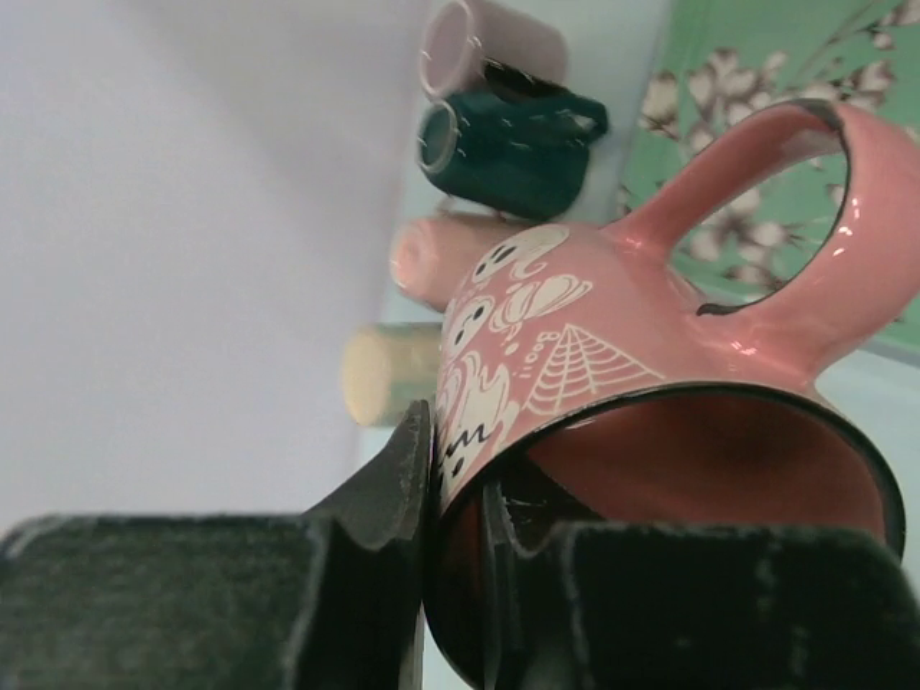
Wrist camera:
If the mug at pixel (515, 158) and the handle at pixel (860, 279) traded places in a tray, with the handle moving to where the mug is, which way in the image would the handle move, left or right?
Left
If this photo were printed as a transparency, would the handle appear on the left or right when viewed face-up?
Right
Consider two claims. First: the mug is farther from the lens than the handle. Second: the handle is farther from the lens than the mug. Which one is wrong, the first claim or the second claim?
The second claim
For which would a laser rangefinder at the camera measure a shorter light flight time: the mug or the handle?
The handle
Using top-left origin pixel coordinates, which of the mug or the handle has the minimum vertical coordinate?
The mug
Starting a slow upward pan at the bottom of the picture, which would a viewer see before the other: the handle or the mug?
The handle
